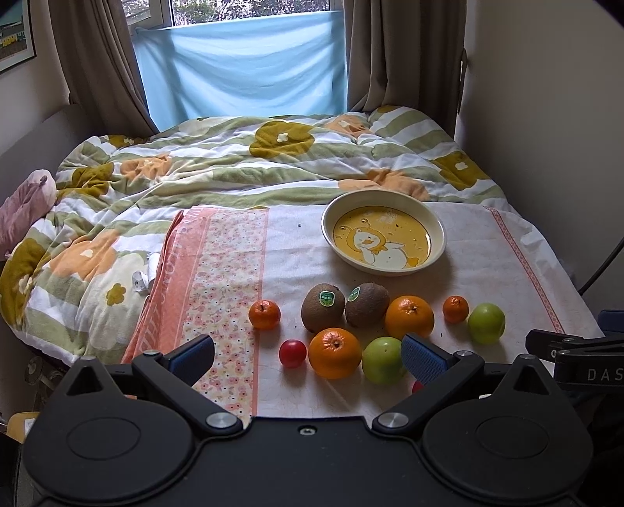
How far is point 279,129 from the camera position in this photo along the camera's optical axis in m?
1.078

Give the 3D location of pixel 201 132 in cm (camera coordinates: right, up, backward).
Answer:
(-50.0, 65.6, -120.0)

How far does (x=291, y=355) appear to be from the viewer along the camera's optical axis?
0.317 m

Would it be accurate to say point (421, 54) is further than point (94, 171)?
Yes

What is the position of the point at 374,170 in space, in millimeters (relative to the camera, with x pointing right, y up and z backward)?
(226, 341, -929)

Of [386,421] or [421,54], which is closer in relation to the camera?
[386,421]

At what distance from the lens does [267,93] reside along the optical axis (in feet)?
4.602

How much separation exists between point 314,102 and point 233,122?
55.8 cm

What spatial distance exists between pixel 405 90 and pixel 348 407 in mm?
1403

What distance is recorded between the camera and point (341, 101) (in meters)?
1.457

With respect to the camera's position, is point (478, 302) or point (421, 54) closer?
point (478, 302)

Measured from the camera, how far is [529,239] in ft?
1.451

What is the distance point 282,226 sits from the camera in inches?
19.73

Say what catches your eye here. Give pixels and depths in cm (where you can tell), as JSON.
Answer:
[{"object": "blue sheet", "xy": [242, 74], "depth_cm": 131.1}, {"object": "pink plush", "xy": [23, 203]}, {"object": "rumpled flowered duvet", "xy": [233, 164], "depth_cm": 102.3}, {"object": "empty cream plate", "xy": [436, 222], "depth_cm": 45.1}, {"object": "pink-edged cloth", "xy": [288, 242], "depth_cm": 47.4}]

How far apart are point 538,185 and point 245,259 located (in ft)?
3.588

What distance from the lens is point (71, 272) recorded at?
64.3 cm

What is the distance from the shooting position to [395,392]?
0.302 m

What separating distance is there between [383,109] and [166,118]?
4.093 ft
